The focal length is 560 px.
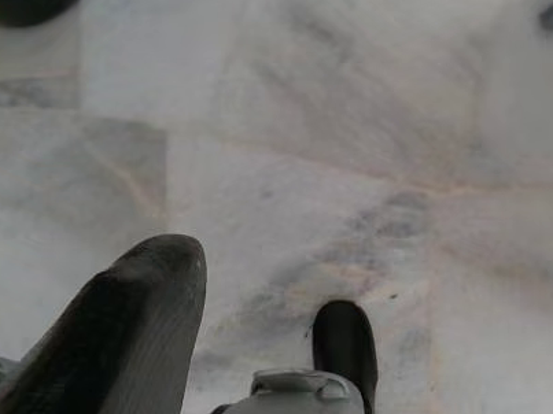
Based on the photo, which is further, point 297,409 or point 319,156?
point 319,156

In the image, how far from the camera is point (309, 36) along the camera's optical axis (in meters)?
0.704

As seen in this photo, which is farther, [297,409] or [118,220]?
[118,220]

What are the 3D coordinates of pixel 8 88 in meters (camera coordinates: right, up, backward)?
(-0.381, 0.169, -0.809)

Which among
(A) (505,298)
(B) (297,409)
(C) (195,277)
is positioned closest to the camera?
(C) (195,277)

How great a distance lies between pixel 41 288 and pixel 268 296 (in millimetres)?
306

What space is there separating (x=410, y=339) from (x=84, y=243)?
1.409 feet

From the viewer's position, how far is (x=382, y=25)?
69.5 centimetres

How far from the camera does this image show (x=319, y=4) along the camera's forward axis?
70.9 cm

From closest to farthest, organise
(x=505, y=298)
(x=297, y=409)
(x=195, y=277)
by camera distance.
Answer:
1. (x=195, y=277)
2. (x=297, y=409)
3. (x=505, y=298)

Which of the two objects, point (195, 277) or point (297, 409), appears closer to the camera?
point (195, 277)

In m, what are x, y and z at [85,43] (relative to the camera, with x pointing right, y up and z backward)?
(-0.265, 0.228, -0.784)

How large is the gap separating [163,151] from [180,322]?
2.149 ft

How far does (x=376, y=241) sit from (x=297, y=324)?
136 millimetres

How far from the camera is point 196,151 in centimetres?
71.3

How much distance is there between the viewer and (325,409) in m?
0.264

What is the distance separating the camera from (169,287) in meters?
0.080

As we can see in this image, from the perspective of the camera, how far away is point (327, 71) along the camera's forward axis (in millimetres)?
694

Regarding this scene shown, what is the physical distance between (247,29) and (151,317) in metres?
0.693

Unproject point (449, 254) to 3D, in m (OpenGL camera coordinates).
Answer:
(0.200, -0.055, -0.635)

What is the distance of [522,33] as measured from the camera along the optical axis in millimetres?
663

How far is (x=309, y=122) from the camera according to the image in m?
0.689

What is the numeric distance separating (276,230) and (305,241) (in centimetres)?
3.8
